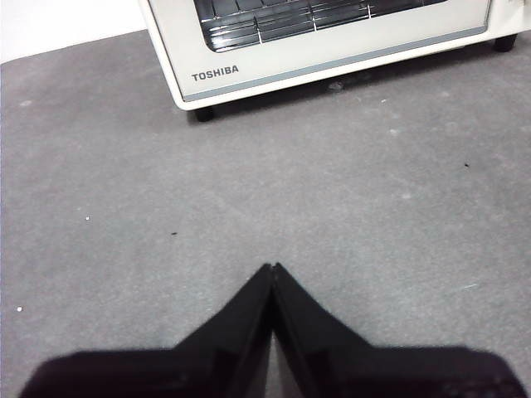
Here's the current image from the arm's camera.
* **oven (x, y):** (332, 41)
